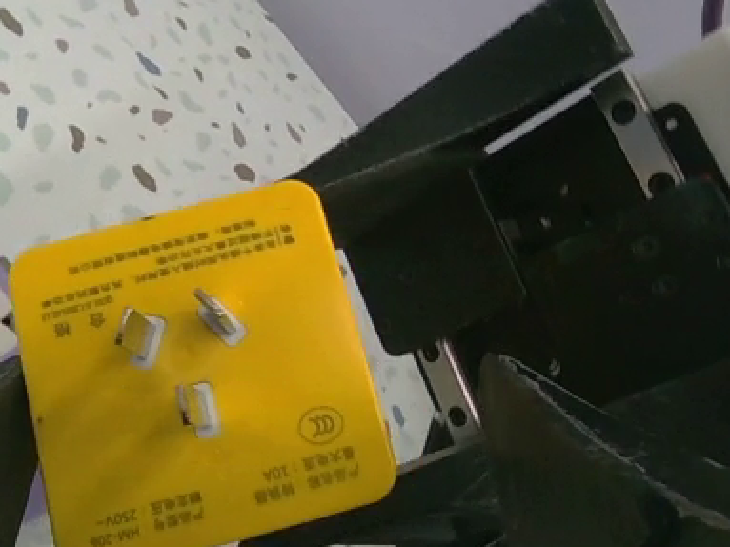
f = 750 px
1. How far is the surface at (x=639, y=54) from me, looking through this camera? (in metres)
In camera coordinates, the surface at (x=639, y=54) has a depth of 0.647 metres.
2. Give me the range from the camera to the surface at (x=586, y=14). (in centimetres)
The depth of the surface at (x=586, y=14) is 17.0 centimetres.
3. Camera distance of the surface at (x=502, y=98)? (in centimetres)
From where the picture was taken, the surface at (x=502, y=98) is about 17.4 centimetres away.
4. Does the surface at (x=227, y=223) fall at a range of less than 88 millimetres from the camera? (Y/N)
N
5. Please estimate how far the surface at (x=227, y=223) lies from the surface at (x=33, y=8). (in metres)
The segment joining the surface at (x=227, y=223) and the surface at (x=33, y=8) has a length of 0.377 metres.
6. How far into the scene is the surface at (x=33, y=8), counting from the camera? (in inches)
The distance from the camera to the surface at (x=33, y=8) is 17.0 inches.
